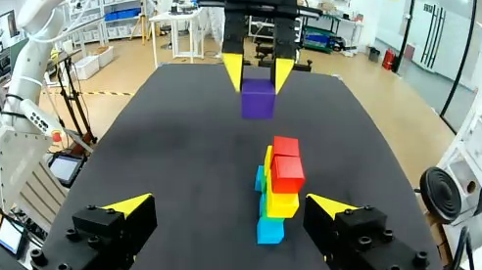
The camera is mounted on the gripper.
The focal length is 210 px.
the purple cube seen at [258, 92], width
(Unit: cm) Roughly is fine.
Best guess: 3 cm.
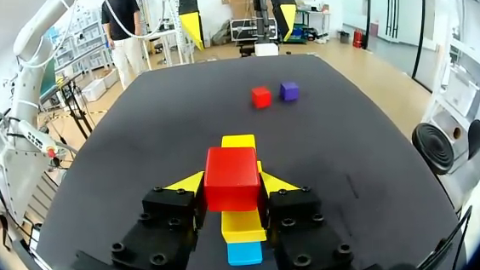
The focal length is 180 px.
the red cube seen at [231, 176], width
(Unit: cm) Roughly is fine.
Best guess: 3 cm.
